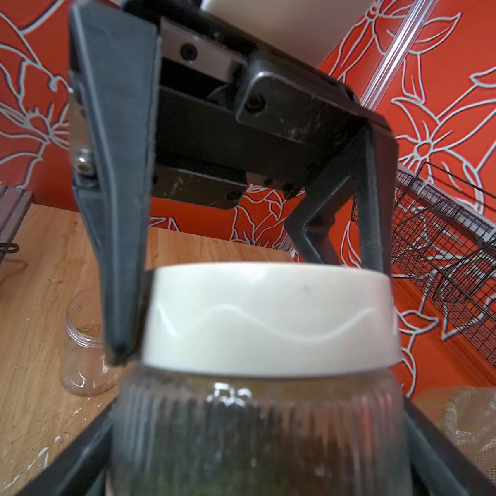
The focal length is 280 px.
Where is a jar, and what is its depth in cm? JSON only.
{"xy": [258, 404], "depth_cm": 5.6}
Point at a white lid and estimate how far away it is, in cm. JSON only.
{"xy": [236, 319], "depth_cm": 6.1}
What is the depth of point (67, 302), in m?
0.47
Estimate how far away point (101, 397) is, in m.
0.38
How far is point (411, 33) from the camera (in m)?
0.70
